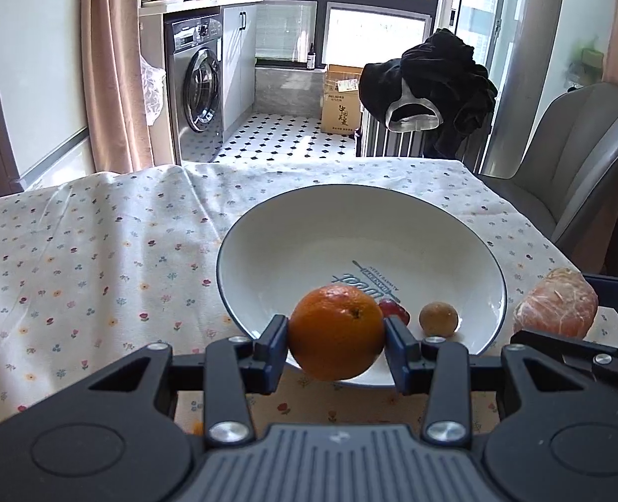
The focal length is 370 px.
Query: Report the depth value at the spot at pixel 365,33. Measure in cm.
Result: Close to 234.0 centimetres.
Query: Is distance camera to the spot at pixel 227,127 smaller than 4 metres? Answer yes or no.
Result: yes
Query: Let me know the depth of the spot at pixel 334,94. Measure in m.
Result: I'd estimate 2.260 metres.
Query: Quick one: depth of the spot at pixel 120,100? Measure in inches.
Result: It's about 38.6 inches away.
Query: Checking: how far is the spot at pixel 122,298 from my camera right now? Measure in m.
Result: That's 0.250 metres.
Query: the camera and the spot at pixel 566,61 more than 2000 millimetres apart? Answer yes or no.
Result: no
